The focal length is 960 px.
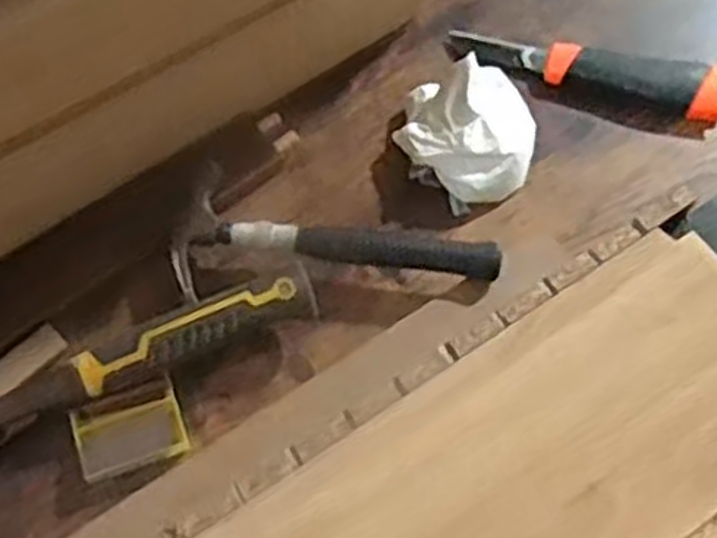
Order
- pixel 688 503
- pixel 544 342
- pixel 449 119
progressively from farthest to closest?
1. pixel 449 119
2. pixel 544 342
3. pixel 688 503

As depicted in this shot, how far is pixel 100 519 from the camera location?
0.55 meters

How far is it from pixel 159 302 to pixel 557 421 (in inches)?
10.15

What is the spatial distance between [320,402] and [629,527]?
0.18 m

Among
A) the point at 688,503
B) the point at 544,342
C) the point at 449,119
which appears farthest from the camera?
the point at 449,119

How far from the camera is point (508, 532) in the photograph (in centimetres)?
50.6

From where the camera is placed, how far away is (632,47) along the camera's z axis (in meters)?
0.71

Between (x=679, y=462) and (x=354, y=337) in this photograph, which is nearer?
(x=679, y=462)

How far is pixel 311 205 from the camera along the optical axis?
0.66 metres

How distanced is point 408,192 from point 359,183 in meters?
0.04

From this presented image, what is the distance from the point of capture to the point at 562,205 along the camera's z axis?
0.67m

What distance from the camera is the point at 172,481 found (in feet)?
1.83

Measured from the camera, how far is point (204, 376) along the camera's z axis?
23.77 inches

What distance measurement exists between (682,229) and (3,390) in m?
0.43

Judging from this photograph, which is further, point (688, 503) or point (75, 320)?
point (75, 320)

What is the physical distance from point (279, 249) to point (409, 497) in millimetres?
175

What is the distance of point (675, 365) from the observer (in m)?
0.55

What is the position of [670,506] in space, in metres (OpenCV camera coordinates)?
(0.158, 0.120, 0.506)

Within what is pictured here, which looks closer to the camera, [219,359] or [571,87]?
[219,359]

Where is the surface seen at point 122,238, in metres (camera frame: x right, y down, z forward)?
(-0.157, -0.020, 0.630)

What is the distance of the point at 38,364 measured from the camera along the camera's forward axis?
587 mm

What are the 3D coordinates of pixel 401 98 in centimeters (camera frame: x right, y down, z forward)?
(3.0, -12.1, 68.5)

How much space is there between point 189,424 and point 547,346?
0.714 ft
